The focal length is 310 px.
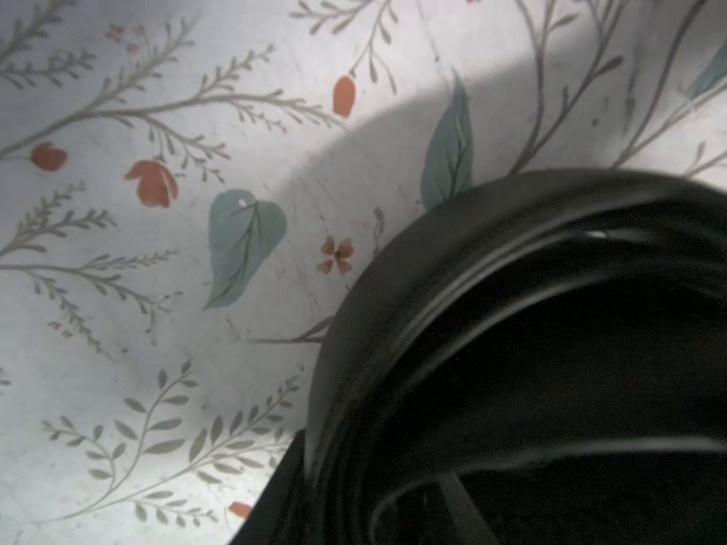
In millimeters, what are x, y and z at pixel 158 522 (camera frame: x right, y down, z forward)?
(-72, 82, 106)

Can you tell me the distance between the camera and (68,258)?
0.080m

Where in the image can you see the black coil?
(539,283)

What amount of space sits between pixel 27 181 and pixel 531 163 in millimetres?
129

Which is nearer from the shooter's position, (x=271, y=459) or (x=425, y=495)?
(x=425, y=495)

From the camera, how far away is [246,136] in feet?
0.248

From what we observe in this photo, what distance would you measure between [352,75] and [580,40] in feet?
0.187

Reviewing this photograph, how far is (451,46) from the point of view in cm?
7.4

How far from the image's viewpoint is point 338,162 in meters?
0.079

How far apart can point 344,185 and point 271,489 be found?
71 mm

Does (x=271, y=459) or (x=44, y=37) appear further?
(x=271, y=459)

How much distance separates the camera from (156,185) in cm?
7.7

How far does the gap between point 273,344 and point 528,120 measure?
91mm

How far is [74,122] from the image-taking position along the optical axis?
72mm

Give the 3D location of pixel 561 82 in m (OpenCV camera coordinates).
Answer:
(0.051, -0.045, 0.078)

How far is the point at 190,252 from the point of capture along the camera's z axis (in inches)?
3.24

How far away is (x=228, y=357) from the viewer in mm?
91
